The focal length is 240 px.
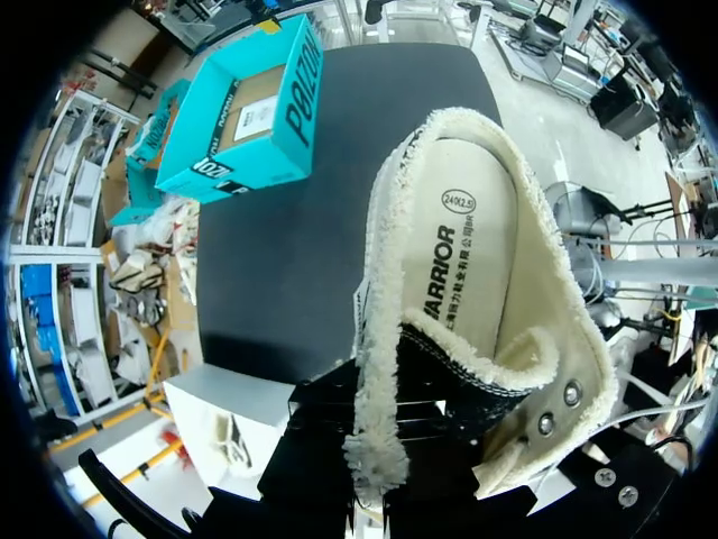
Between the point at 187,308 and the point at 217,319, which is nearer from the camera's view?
the point at 217,319

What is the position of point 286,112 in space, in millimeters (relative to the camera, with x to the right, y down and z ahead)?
(-117, -242, 276)

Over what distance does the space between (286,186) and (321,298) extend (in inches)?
8.71

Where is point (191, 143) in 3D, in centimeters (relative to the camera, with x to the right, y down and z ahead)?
(-38.7, -29.6, 35.7)

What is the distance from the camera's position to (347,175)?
1.297 ft

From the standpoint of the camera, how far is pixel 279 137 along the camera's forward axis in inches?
10.77

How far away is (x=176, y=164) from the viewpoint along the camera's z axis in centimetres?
33.5

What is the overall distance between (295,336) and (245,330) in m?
0.119

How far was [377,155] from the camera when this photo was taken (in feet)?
1.268

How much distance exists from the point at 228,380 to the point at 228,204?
1.224 feet

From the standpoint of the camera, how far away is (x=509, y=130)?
3.254 feet

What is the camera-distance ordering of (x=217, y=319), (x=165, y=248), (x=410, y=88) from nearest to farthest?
1. (x=410, y=88)
2. (x=217, y=319)
3. (x=165, y=248)

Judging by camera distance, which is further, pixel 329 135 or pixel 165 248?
pixel 165 248

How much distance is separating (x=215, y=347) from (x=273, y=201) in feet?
1.143

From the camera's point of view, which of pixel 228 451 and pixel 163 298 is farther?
pixel 163 298

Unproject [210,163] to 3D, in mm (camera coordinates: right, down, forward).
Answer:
(-237, -173, 276)

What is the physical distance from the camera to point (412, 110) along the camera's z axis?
1.231ft

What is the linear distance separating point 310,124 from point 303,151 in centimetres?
7.1

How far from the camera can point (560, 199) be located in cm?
75.0

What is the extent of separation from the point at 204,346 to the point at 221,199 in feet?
1.129

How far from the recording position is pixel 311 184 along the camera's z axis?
40.6cm

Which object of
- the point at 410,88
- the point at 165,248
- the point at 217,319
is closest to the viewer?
the point at 410,88

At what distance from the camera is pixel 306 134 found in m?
0.360
